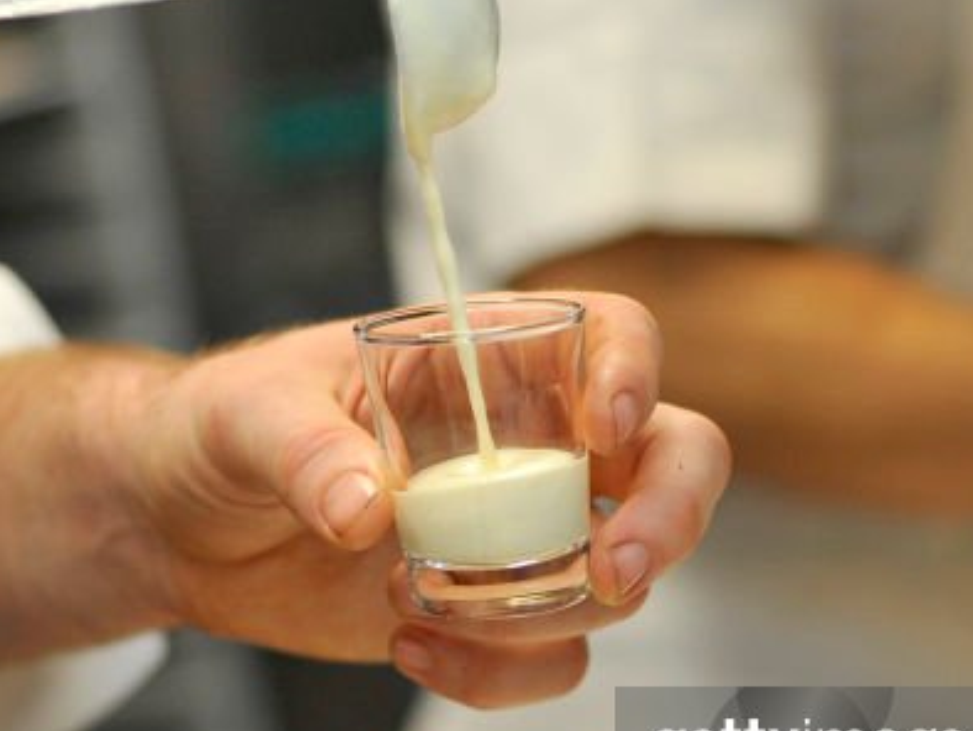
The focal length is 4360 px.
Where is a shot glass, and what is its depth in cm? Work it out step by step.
Pixel: (470, 485)
Opposite edges: (467, 300), (507, 616)
Size in pixels = sqrt((507 - 467)**2 + (616 - 300)**2) = 319 px
Physical size ~ 6.6 cm
Depth = focal length * physical size / size in pixels = 4360 * 6.6 / 319 = 90.2 cm
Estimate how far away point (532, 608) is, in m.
0.92
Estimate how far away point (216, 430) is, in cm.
97.0
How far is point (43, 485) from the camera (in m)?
1.09
